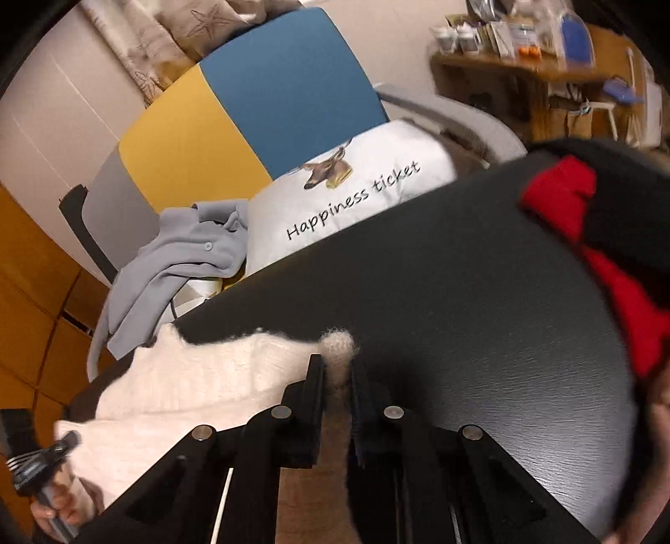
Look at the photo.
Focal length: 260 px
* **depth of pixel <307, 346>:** 7.0 inches.
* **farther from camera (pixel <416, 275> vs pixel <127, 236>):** Pixel <127, 236>.
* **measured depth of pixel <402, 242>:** 8.1 inches.
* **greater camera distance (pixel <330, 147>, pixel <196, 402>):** Pixel <330, 147>.
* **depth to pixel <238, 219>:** 24.0 inches.
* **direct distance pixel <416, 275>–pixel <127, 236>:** 37.4 inches.
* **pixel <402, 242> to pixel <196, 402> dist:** 8.6 inches.
